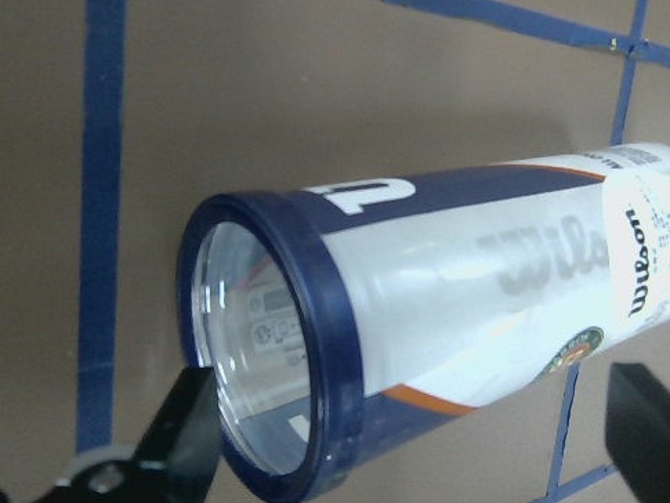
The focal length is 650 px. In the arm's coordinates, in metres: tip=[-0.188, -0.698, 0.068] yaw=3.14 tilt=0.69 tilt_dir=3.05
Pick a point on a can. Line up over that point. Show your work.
Can: pixel (492, 295)
Where the gripper would land: (411, 379)
Error right in the image ≈ 0.023 m
Error up in the image ≈ 0.017 m
Image right, in the arm's axes = (cos(yaw), sin(yaw)) = (cos(3.14), sin(3.14)) = (-1.000, 0.002)
Image up, in the arm's axes = (-sin(yaw), cos(yaw)) = (-0.002, -1.000)
Move = error right × image right + error up × image up = 0.023 × (-1.000, 0.002) + 0.017 × (-0.002, -1.000) = (-0.023, -0.017) m
Goal = tip + move = (-0.188, -0.698) + (-0.023, -0.017) = (-0.211, -0.715) m
Distance to move = √((-0.023)² + (-0.017)²) = 0.029 m
Lined up to begin with (within 0.02 m)? 0.029 ≥ 0.02, so no
